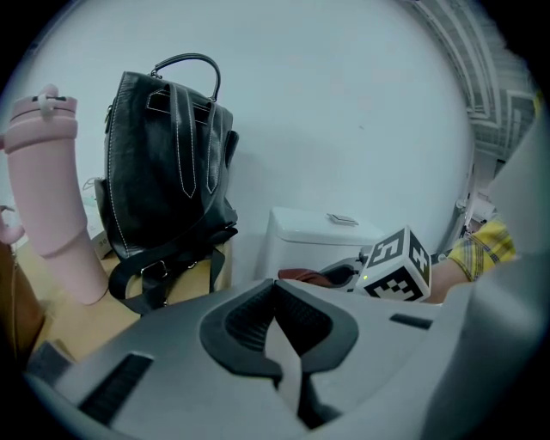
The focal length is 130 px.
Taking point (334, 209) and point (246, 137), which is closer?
point (246, 137)

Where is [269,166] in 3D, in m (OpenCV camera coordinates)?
(-0.015, -0.161, 0.387)

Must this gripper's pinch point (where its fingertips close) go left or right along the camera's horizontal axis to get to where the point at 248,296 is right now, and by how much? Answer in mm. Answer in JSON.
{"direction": "left", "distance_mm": 25}

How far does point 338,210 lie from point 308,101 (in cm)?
40.2

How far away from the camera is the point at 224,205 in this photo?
11.44 inches

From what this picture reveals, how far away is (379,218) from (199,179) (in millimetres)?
746

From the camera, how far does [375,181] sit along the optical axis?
46.4cm

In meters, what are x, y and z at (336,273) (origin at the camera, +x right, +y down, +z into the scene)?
(0.123, 0.111, 0.230)

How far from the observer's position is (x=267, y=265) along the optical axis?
0.306m

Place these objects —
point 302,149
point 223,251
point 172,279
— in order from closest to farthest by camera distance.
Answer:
point 172,279 < point 223,251 < point 302,149

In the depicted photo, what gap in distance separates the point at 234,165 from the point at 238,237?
0.254 meters

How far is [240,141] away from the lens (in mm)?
346

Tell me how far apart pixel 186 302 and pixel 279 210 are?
0.277 meters

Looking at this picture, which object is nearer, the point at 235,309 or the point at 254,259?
the point at 235,309

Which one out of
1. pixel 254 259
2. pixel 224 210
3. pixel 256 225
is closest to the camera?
pixel 224 210

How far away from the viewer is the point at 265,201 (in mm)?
429

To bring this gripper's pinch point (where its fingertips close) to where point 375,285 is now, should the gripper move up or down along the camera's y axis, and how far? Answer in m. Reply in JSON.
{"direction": "down", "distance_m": 0.022}

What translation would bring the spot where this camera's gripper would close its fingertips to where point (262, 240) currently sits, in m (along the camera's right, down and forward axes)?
(-0.052, 0.032, 0.373)

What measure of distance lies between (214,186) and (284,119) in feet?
1.040

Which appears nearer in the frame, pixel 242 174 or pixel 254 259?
pixel 242 174

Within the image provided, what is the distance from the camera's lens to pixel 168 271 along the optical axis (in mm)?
164

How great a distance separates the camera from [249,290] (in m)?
0.084

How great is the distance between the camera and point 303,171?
16.06 inches

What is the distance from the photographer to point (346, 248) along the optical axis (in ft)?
0.929

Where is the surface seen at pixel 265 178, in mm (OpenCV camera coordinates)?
(-26, -125, 400)

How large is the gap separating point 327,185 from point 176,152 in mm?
443

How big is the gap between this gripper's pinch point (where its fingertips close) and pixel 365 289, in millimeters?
101
